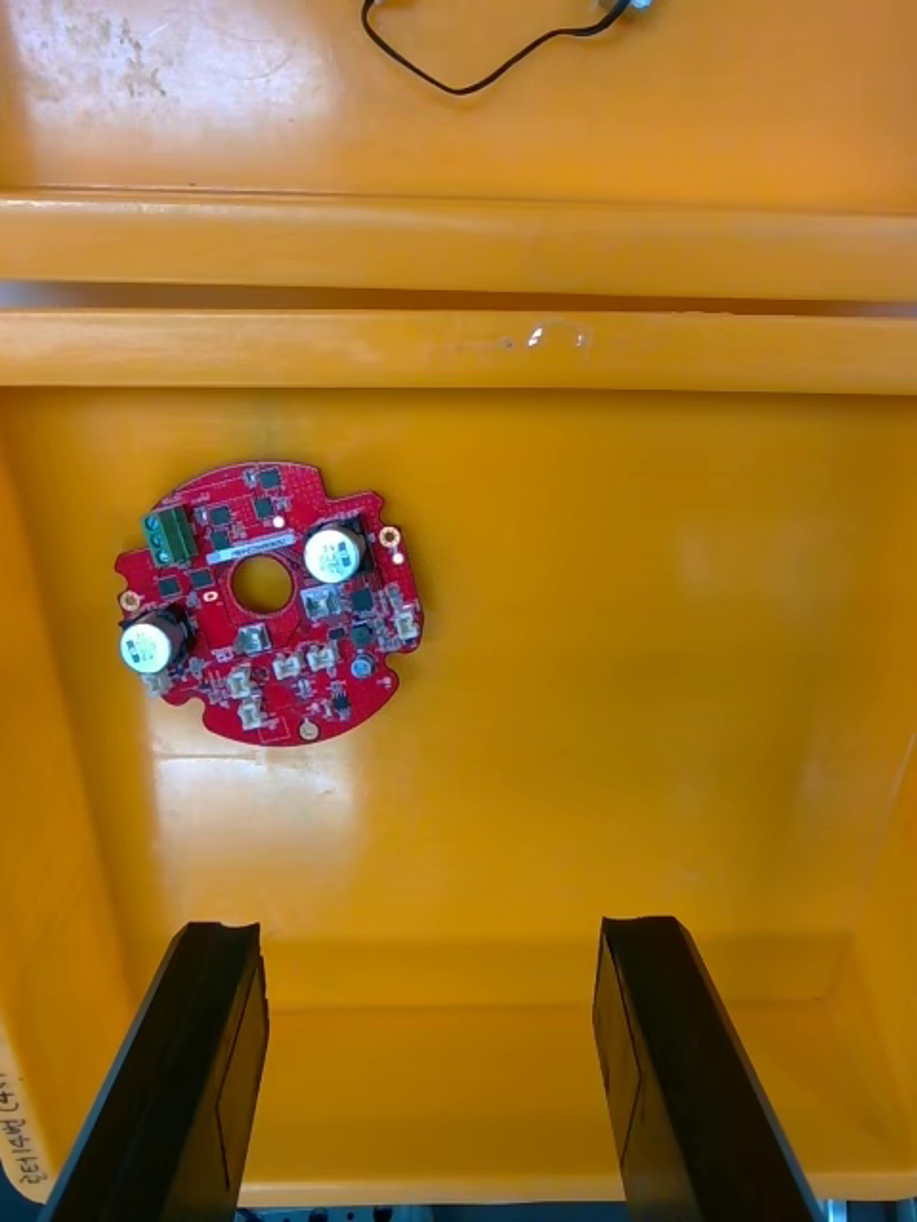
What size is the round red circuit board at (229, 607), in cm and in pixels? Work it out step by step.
Physical span ≈ 9.2 cm
Edges: (123, 617), (416, 592)
Apparent span = √((416 - 123)² + (617 - 592)²) = 294 px
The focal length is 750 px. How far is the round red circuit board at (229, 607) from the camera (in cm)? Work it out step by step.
Depth = focal length · physical span / apparent span = 750 · 9.2 / 294 = 23.5 cm
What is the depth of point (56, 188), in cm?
19.4
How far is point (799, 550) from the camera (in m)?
0.238
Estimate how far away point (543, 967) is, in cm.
31.2
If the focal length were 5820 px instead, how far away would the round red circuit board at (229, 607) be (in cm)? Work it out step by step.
Depth = focal length · physical span / apparent span = 5820 · 9.2 / 294 = 182.1 cm
